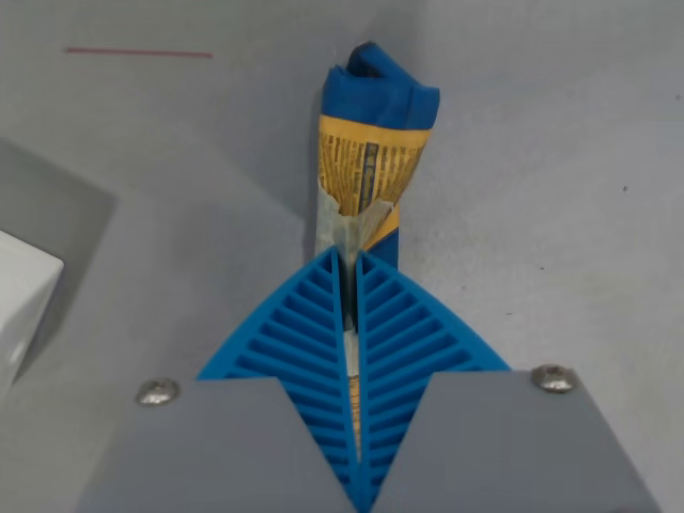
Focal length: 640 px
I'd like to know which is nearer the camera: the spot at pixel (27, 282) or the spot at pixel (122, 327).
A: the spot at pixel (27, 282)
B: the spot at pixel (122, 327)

A

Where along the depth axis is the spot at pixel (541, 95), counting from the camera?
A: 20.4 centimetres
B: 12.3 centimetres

A

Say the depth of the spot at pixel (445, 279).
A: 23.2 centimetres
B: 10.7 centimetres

A

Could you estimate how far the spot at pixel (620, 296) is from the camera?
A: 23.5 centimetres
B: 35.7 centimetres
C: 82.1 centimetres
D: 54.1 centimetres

A

